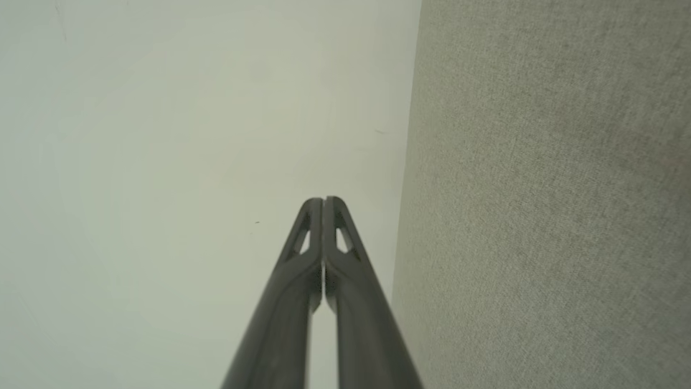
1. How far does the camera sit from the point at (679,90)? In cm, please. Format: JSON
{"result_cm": 12.0}
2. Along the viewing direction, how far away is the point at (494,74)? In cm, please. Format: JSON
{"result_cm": 23.2}
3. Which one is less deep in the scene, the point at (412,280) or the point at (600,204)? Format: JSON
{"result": "point at (600,204)"}
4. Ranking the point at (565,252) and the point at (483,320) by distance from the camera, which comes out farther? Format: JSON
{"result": "point at (483,320)"}
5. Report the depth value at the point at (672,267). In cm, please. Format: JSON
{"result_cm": 12.7}
